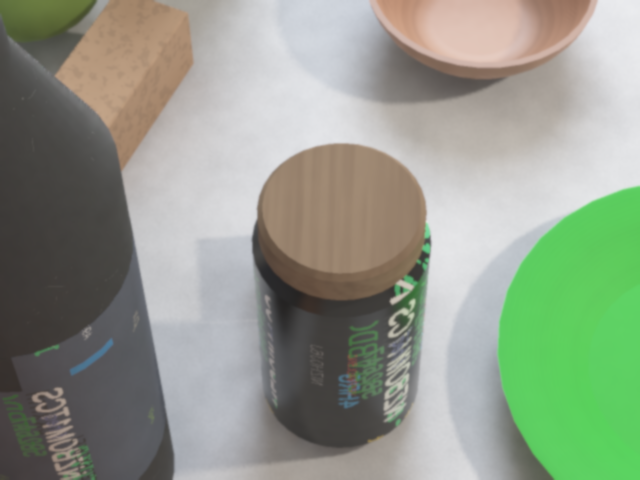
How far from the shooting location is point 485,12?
720 mm

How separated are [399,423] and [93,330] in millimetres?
174

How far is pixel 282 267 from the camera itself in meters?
0.508

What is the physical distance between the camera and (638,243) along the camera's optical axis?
0.640 metres

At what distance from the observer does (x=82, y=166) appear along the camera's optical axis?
16.72 inches

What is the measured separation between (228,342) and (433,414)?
0.287 feet

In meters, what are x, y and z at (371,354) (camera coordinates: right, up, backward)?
(0.018, -0.040, -0.538)

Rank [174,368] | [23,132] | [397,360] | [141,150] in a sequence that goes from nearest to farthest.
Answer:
1. [23,132]
2. [397,360]
3. [174,368]
4. [141,150]

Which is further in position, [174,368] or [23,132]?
[174,368]

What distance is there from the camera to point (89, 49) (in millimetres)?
668

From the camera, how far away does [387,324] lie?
0.526m

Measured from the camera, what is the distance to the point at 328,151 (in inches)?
20.80

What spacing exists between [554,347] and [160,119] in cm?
20.5

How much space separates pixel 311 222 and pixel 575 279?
160mm

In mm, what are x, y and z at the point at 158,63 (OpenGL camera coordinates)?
(-69, 76, -670)

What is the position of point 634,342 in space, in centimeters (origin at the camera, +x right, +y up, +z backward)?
(12.5, -4.1, -62.1)

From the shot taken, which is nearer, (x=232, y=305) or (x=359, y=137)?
(x=232, y=305)

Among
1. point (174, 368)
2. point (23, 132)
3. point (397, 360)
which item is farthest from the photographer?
point (174, 368)

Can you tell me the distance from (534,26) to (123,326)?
1.023 feet

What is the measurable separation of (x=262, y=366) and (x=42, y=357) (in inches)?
5.71

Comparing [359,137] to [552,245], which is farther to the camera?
[359,137]

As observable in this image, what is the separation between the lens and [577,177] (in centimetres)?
67.2

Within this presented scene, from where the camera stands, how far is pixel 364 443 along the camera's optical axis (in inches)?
23.36
